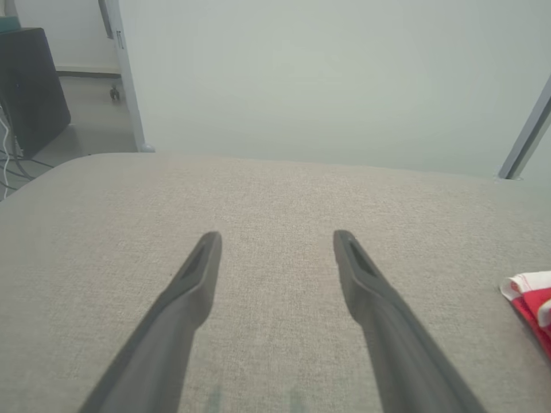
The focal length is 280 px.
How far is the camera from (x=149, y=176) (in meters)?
0.38

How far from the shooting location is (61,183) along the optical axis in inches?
14.43

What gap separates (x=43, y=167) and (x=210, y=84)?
43.36 inches

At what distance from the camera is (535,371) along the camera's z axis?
0.18 meters

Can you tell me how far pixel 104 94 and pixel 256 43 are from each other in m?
2.11

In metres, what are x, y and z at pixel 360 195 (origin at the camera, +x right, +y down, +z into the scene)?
(0.109, -0.014, 0.355)

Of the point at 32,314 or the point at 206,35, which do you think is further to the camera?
the point at 206,35

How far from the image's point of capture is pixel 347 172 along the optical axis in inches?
16.71

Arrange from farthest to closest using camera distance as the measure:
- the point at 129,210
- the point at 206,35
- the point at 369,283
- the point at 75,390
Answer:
the point at 206,35 > the point at 129,210 > the point at 75,390 > the point at 369,283

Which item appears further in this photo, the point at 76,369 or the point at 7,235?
the point at 7,235

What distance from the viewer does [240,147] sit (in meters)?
0.79

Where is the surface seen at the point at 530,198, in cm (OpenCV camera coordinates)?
(36.2, -1.2, 37.5)

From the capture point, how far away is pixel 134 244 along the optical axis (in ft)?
0.87

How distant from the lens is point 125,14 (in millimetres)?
657

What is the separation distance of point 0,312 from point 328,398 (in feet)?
0.81

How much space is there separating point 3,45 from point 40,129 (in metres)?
0.41

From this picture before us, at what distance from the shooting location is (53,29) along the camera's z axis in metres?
2.37

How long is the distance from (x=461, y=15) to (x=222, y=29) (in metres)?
0.51

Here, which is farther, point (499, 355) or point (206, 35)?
point (206, 35)

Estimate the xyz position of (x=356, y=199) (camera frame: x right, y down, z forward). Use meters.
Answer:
(0.101, -0.008, 0.344)

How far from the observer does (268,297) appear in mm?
218

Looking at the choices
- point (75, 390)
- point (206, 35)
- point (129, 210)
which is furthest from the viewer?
point (206, 35)

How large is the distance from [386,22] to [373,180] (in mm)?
409
